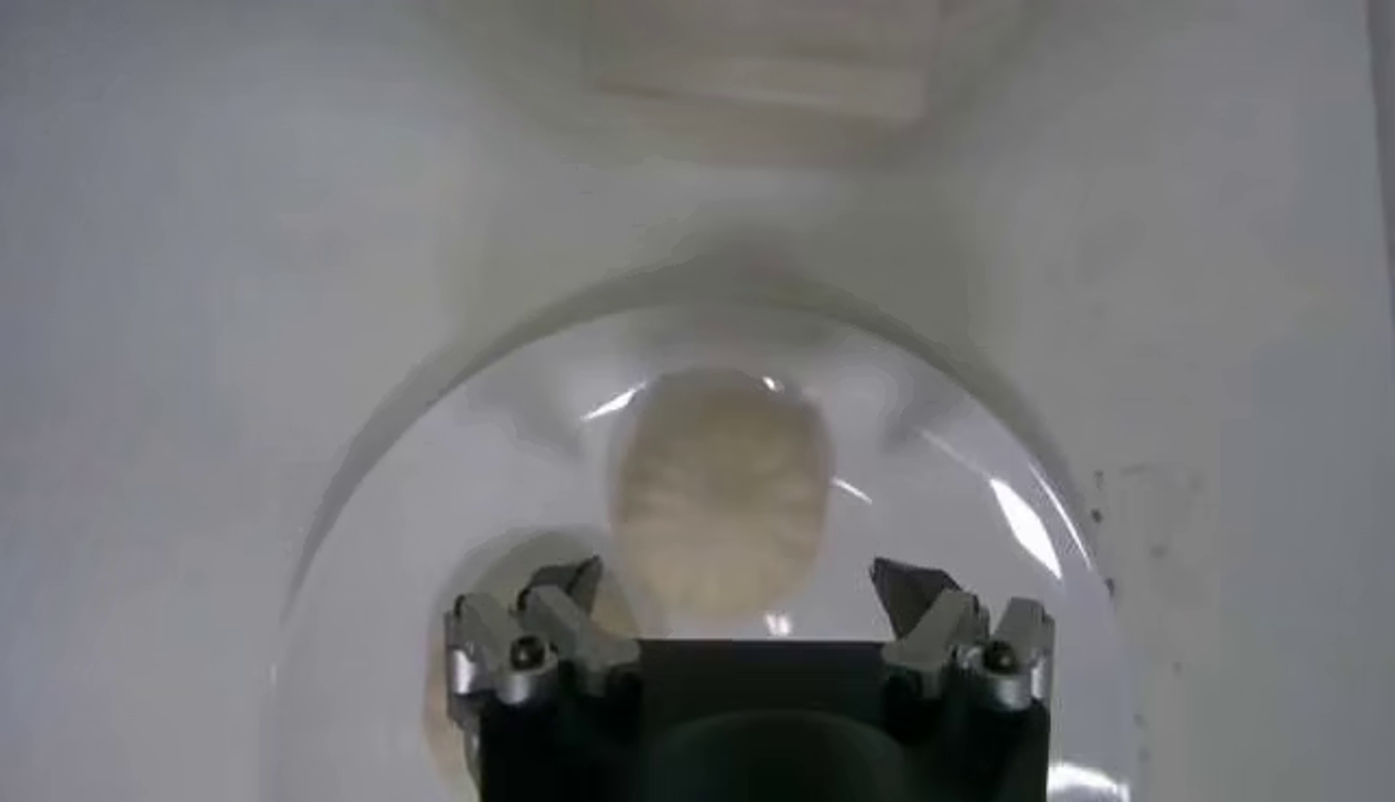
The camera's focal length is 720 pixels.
the baozi at (720, 491) depth estimate:
269 mm
gripper opening for the baozi at (720, 491):
81 mm
